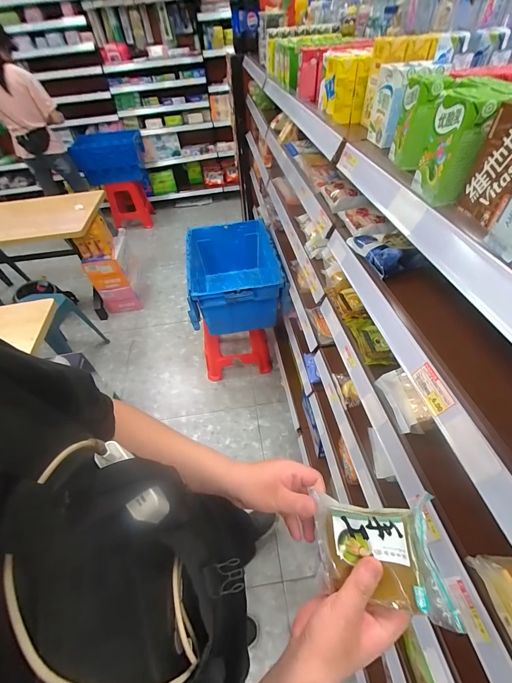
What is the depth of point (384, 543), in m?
0.32
